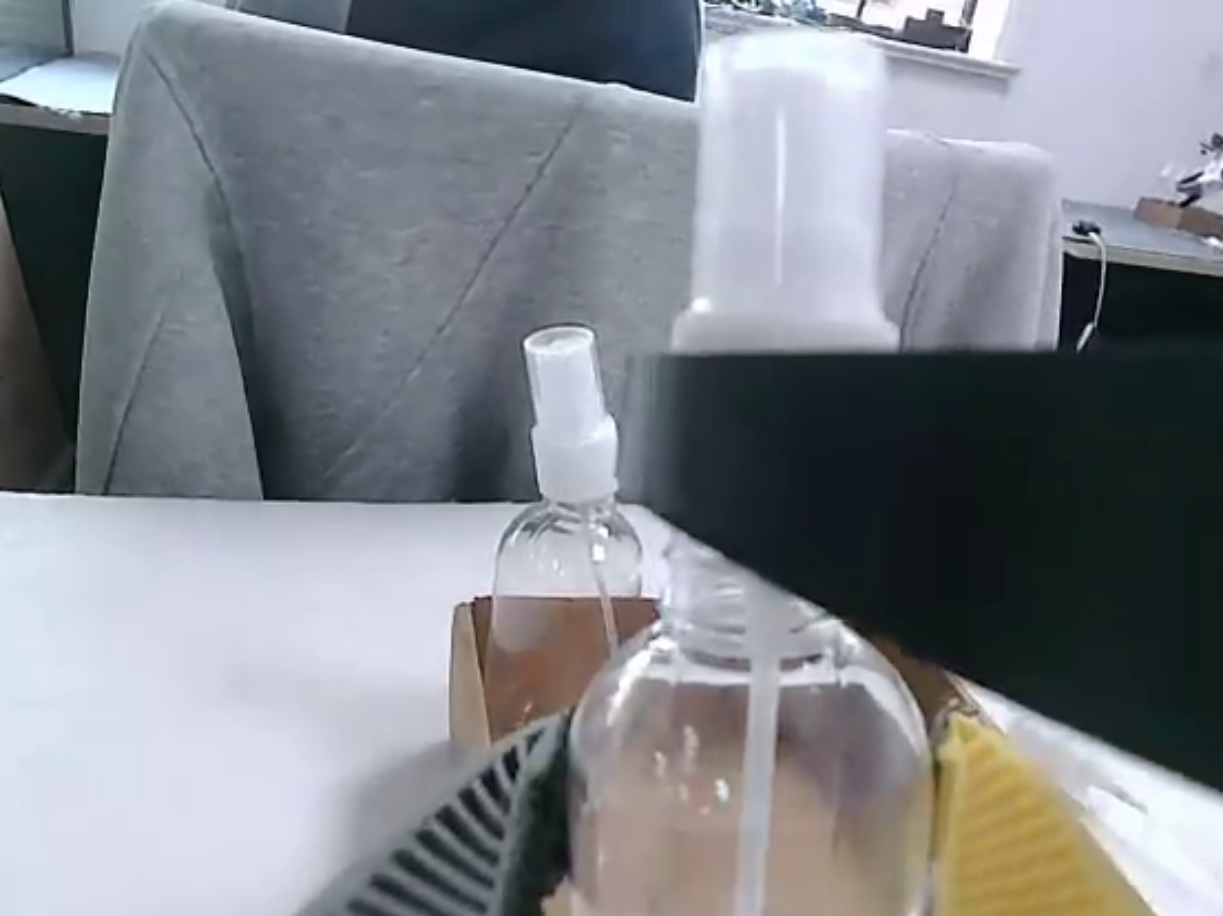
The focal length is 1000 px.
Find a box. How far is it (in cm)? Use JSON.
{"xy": [478, 720], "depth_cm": 27.0}
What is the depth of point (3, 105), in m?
1.211
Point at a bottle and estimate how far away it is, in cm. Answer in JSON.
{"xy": [567, 554], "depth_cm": 27.5}
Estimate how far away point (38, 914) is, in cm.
25.3
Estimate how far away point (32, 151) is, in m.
1.243
